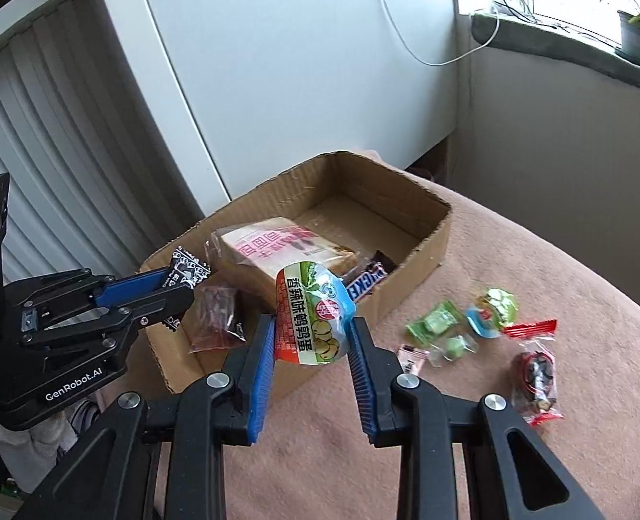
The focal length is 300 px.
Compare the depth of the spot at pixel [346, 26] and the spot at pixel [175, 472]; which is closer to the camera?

The spot at pixel [175, 472].

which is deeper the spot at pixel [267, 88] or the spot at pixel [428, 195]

The spot at pixel [267, 88].

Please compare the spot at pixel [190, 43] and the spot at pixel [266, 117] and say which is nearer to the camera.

The spot at pixel [190, 43].

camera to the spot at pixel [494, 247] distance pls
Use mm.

264 mm.

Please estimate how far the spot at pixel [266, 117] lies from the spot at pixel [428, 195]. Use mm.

213 mm.

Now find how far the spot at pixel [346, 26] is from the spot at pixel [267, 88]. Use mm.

161 mm.

